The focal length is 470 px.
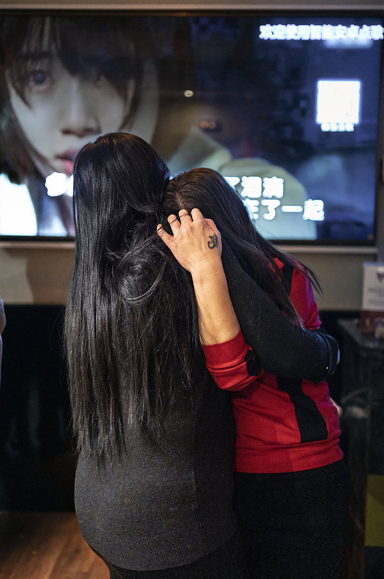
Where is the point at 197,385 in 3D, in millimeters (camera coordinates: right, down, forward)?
(10, 182, 888)

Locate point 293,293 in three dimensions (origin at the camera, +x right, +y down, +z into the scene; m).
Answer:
(0.22, 0.01, 1.01)

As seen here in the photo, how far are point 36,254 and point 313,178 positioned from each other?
55.8 inches

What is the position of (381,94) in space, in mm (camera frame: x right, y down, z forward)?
(886, -909, 2174)

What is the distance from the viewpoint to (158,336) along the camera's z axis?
834mm

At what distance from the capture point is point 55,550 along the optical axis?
2215mm

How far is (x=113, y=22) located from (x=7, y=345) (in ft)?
5.45

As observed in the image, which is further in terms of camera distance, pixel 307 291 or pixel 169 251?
pixel 307 291

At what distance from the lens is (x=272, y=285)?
94 centimetres

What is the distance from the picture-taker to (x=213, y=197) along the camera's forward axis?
0.92m

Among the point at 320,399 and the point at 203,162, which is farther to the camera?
the point at 203,162

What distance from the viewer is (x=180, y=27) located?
2170 millimetres

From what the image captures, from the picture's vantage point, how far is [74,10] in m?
2.17

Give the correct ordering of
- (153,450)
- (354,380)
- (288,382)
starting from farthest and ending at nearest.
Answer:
(354,380), (288,382), (153,450)

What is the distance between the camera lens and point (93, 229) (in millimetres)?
880

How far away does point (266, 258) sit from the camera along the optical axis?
950 mm

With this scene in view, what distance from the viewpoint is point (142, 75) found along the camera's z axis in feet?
7.24

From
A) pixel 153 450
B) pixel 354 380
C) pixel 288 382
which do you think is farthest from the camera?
pixel 354 380

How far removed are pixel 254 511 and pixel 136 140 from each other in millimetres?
837

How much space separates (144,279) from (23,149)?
174 cm

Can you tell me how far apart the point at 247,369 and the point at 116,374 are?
25 centimetres

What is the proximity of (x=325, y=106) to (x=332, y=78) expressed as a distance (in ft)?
0.42

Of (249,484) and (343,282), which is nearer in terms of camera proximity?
(249,484)
